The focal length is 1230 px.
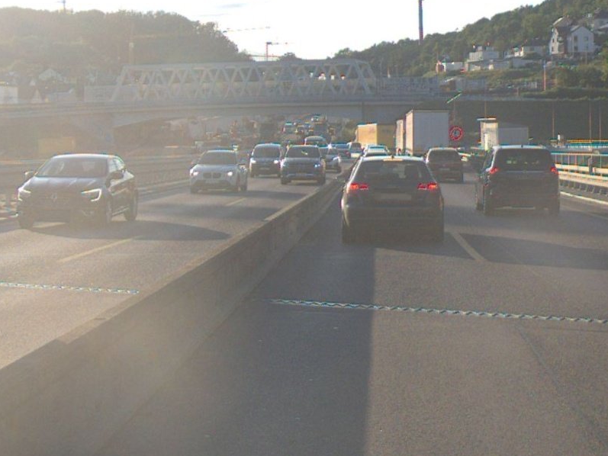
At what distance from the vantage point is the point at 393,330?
1052cm

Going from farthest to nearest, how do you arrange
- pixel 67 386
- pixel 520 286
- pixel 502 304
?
1. pixel 520 286
2. pixel 502 304
3. pixel 67 386

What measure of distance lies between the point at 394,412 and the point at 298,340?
9.67ft

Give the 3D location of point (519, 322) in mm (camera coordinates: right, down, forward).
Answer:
(1912, 805, 10877)

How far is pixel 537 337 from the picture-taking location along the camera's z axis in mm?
10138

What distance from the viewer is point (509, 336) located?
10063 mm

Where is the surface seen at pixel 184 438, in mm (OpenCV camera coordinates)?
(-648, 1093, 6920)

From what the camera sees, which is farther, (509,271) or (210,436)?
(509,271)

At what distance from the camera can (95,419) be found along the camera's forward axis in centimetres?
645

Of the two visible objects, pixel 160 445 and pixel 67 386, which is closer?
pixel 67 386

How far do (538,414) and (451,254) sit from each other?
11.0 m

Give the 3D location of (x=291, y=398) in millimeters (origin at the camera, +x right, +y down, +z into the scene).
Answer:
(-69, 1022, 7892)

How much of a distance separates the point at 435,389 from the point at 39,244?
14311 millimetres

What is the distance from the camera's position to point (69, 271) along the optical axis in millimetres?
16487

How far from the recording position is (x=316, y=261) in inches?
679

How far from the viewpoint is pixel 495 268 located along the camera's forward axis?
15.9 meters

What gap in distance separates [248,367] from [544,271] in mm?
7253

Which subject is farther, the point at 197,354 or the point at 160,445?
the point at 197,354

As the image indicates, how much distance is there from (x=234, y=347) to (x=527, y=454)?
4.00 metres

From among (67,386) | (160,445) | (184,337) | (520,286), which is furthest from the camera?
(520,286)

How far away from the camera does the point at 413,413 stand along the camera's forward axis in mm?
7315

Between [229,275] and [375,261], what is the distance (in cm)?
551

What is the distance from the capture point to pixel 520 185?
28090 millimetres
